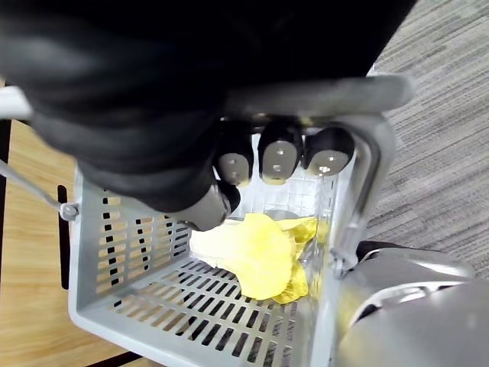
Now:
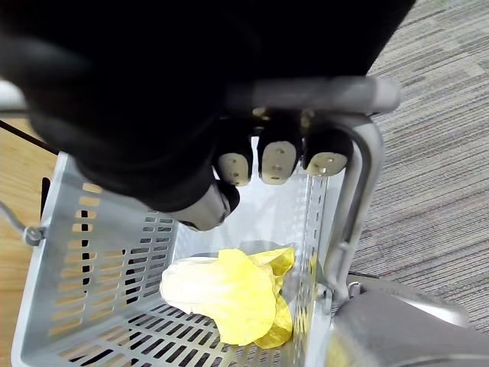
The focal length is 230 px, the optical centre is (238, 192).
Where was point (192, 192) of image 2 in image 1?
on the gripper
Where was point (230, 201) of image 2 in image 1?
on the gripper
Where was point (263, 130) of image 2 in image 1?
on the gripper
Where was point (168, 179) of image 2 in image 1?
on the gripper
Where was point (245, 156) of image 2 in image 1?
on the gripper
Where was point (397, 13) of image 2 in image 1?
on the gripper
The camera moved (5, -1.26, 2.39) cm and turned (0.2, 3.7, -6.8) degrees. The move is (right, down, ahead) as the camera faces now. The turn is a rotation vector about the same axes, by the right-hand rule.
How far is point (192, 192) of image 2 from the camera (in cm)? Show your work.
In image 1: it moves with the camera, so can't triangulate
Depth ≈ 7.5 cm
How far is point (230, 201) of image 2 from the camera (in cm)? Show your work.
In image 1: it moves with the camera, so can't triangulate
Depth ≈ 10.9 cm
